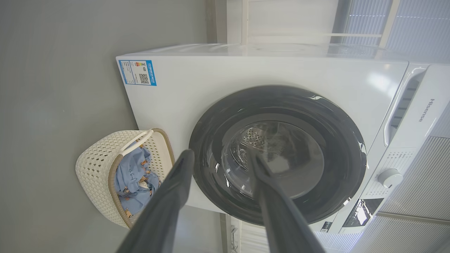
Can the hand, opened 90 millimeters, get around the knob? Reply YES or NO.
YES.
Which sits in front relative to the camera, the white washing machine or the knob?
The white washing machine.
